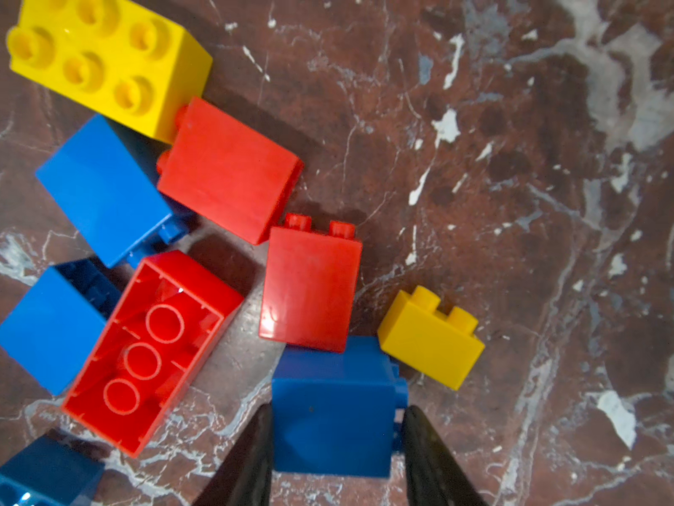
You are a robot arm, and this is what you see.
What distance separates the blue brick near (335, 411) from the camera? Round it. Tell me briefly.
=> In camera coordinates, the blue brick near (335, 411) has a depth of 9 centimetres.
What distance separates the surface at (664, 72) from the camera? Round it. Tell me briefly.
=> In camera coordinates, the surface at (664, 72) has a depth of 10 centimetres.
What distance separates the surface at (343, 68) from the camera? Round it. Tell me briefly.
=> In camera coordinates, the surface at (343, 68) has a depth of 10 centimetres.
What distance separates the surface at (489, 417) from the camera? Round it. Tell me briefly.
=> In camera coordinates, the surface at (489, 417) has a depth of 12 centimetres.
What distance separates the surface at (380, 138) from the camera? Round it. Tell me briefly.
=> In camera coordinates, the surface at (380, 138) has a depth of 11 centimetres.
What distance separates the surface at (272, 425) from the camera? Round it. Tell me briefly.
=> In camera coordinates, the surface at (272, 425) has a depth of 9 centimetres.
